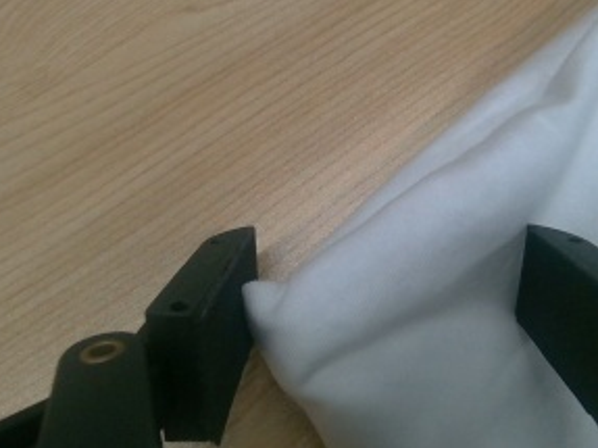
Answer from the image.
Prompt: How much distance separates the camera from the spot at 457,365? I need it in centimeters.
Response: The depth is 8.2 cm.

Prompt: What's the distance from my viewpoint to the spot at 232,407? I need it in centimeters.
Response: Depth: 10.2 cm.

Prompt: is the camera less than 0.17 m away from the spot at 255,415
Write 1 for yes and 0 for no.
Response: 1

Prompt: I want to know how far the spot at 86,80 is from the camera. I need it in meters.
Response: Approximately 0.132 m.

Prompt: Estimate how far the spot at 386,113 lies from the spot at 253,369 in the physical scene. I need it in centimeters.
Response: The distance is about 7.5 cm.

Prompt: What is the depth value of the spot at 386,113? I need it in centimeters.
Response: It's roughly 12.3 cm from the lens.

